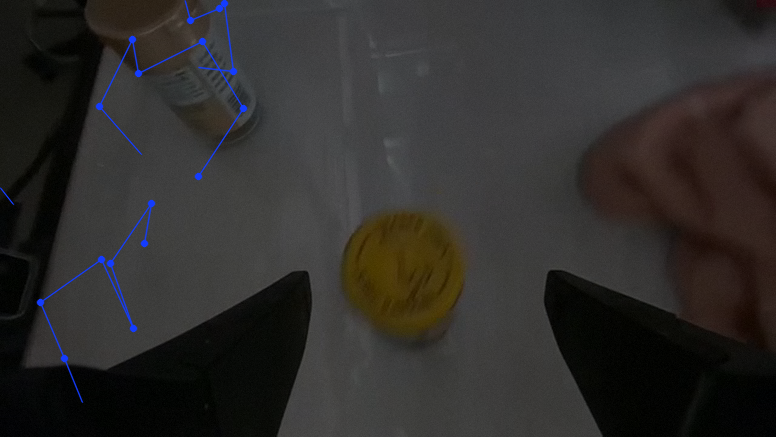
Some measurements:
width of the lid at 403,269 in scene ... 4.6 centimeters
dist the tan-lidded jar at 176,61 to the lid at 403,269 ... 19.0 centimeters
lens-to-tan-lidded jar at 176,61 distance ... 22.8 centimeters
